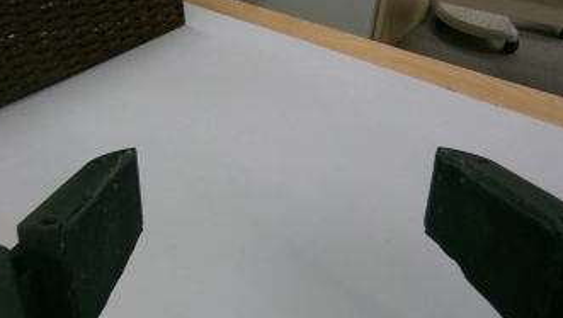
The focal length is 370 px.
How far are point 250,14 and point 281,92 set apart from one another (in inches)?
10.19

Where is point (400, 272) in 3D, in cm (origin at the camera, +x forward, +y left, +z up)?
(25.7, -7.9, -7.6)

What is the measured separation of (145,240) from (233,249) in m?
0.067

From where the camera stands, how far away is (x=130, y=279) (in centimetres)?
24.6

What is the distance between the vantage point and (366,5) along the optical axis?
1450 millimetres

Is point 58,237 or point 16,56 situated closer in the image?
point 58,237

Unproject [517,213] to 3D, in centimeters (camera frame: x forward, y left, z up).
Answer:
(7.7, -4.6, -1.1)

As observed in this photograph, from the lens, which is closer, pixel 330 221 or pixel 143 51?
pixel 330 221

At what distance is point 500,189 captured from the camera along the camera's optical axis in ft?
0.272

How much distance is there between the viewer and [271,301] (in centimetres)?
23.9

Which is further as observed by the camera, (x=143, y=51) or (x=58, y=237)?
(x=143, y=51)

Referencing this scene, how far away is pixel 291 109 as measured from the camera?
1.266ft

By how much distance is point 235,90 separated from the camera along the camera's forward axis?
41.0cm

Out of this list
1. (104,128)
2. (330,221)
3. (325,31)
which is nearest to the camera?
(330,221)

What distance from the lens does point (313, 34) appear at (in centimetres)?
55.1

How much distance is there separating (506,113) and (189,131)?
0.316m

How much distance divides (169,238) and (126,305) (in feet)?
0.175

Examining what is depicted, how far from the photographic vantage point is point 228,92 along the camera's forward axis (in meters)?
0.408

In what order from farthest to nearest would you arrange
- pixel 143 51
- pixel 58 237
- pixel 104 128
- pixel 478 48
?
pixel 478 48 > pixel 143 51 > pixel 104 128 > pixel 58 237

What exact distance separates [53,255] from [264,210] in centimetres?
23.3

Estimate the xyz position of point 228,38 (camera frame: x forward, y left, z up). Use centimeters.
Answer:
(50.4, 7.4, 16.8)

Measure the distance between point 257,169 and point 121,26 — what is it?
0.936 ft

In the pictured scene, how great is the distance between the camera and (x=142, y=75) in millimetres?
432
